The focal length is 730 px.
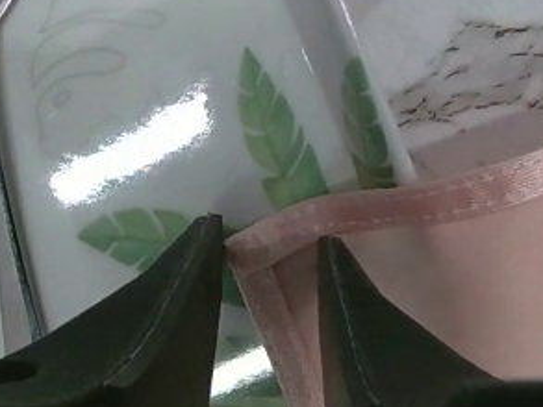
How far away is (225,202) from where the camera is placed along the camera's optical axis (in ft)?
0.50

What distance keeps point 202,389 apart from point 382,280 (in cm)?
4.7

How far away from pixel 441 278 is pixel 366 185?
0.03 m

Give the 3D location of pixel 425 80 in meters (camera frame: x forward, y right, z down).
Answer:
(0.146, 0.031, -0.025)

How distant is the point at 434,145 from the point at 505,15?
0.03m

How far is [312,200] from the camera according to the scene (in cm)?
15.0

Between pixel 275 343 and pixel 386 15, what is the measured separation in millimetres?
73

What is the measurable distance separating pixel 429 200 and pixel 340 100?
26 millimetres

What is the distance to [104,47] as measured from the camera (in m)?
0.15

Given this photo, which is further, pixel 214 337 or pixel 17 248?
pixel 17 248

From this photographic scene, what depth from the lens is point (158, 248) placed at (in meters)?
0.16

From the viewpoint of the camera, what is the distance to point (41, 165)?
15.5 cm

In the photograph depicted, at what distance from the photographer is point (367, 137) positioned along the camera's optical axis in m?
0.14

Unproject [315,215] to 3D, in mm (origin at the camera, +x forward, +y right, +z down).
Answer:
(149, 9, 2)

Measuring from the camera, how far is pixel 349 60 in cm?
13.2

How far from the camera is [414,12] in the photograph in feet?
0.47

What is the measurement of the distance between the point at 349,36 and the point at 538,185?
0.154 feet

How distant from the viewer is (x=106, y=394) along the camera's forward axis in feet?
0.24

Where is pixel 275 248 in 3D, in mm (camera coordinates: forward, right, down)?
(152, 1, 9)

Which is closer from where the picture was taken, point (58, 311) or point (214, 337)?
point (214, 337)

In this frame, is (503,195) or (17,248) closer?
(503,195)
